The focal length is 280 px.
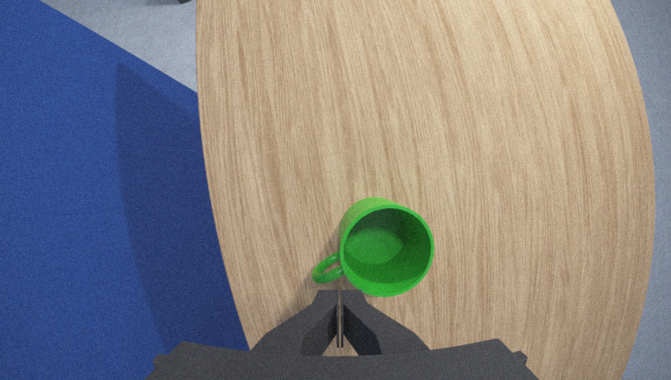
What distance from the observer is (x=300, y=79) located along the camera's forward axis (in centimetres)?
31.6

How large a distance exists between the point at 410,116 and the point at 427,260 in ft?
0.562

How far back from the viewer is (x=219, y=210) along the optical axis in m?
0.323

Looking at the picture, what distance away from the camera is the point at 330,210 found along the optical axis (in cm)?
32.2

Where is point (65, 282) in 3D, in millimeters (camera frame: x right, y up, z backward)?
(-471, -161, -304)

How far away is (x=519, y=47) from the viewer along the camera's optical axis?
311 mm

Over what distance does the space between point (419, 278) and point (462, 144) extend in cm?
18.0

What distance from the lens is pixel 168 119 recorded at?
764 millimetres

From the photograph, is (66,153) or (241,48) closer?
(241,48)

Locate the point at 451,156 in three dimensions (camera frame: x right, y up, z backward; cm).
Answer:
(14.1, 4.1, -31.9)

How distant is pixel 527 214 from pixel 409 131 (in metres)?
0.204

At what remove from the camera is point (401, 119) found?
31.8cm

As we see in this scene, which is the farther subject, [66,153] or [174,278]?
[174,278]

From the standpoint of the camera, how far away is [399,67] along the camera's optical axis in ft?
1.033

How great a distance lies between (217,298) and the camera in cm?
89.4

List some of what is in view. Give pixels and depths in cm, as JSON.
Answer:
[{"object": "mug", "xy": [380, 248], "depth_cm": 32.0}]

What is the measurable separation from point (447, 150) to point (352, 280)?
0.196 metres

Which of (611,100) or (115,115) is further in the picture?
(115,115)
